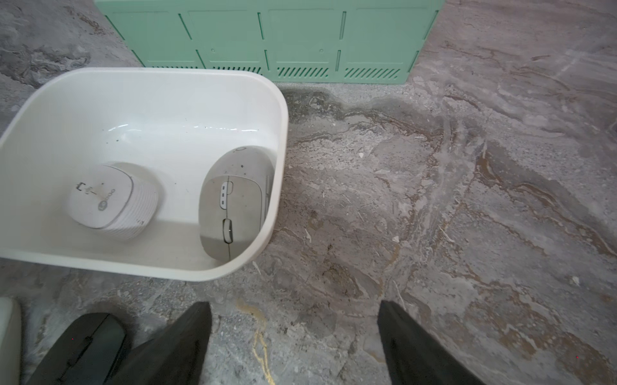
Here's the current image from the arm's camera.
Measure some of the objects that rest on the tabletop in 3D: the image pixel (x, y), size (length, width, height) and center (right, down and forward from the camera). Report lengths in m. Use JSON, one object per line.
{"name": "white plastic object", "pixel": [107, 200], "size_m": [0.067, 0.052, 0.044], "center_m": [-0.179, 0.011, 0.198]}

